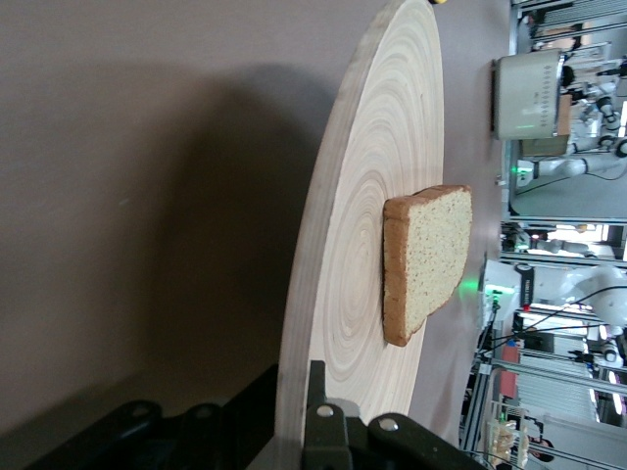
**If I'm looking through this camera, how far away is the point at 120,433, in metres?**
0.102 metres

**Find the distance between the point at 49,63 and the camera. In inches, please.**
4.6 inches

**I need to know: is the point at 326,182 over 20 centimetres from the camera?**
no

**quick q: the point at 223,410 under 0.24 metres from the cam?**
yes

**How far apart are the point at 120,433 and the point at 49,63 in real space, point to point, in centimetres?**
11.2 centimetres

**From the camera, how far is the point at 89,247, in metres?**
0.130 metres

